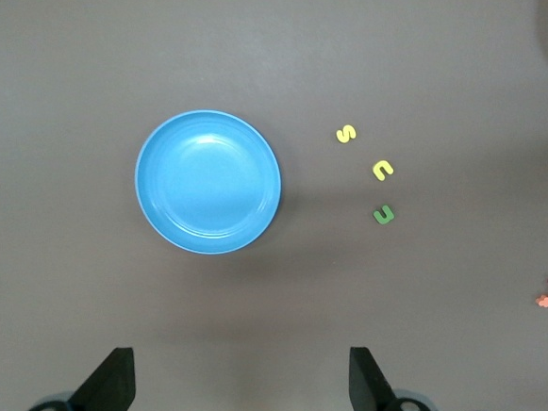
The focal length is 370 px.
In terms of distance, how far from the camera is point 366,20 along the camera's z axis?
472 millimetres

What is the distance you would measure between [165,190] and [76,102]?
168 millimetres

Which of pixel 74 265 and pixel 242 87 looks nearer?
pixel 242 87

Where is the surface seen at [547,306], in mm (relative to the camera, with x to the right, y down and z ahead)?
(418, 155, 558)

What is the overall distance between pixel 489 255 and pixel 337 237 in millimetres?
229

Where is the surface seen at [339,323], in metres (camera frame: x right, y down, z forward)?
(0.101, 0.185, 0.565)

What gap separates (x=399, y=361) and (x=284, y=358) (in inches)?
7.26

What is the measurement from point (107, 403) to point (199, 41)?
0.455 meters

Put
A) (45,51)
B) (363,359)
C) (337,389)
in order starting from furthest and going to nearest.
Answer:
(337,389)
(45,51)
(363,359)

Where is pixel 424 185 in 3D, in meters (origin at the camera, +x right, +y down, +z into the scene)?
(0.212, -0.028, 0.518)

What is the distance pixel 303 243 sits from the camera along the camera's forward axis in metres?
0.537

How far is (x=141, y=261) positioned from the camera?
0.544m

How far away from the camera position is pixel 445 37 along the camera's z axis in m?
0.477

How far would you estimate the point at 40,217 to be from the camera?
529mm

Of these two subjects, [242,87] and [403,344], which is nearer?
[242,87]

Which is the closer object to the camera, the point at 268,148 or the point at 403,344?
the point at 268,148

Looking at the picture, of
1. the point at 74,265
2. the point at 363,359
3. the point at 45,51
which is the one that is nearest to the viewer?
the point at 363,359

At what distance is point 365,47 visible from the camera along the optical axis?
0.480 m

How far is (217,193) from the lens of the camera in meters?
0.517

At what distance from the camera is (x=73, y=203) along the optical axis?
52.4 centimetres

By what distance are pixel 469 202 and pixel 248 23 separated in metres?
0.389

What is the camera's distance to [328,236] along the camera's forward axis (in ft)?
1.754

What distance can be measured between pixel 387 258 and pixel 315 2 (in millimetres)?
362
